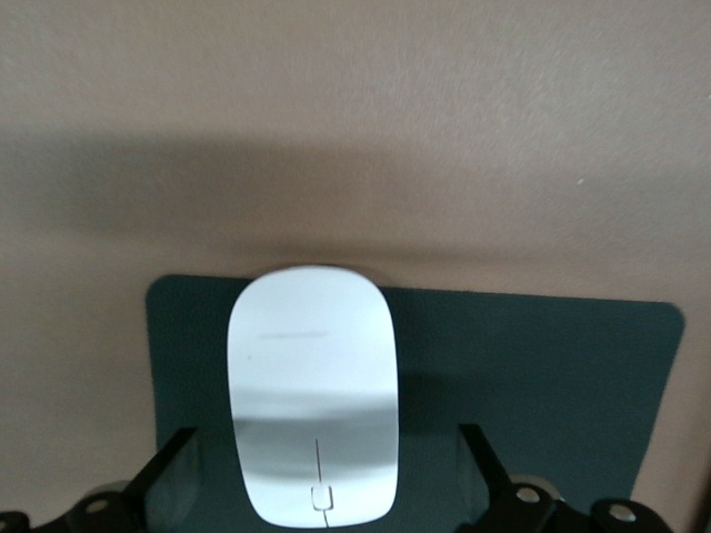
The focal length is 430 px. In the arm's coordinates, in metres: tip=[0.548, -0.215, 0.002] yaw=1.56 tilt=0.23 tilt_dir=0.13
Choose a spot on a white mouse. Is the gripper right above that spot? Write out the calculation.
White mouse: pixel (314, 388)
Going straight down, the gripper lands at: (331, 434)
Offset right in the image ≈ -0.005 m
Offset up in the image ≈ 0.023 m
Image right, in the arm's axes = (cos(yaw), sin(yaw)) = (cos(1.56), sin(1.56)) = (0.011, 1.000)
Image up, in the arm's axes = (-sin(yaw), cos(yaw)) = (-1.000, 0.011)
Move = offset right × image right + offset up × image up = -0.005 × (0.011, 1.000) + 0.023 × (-1.000, 0.011) = (-0.023, -0.005) m
Target = tip + move = (0.548, -0.215) + (-0.023, -0.005) = (0.525, -0.220) m
Distance to move = √((-0.023)² + (-0.005)²) = 0.024 m
Lined up (within 0.02 m)? 0.024 ≥ 0.02, so no
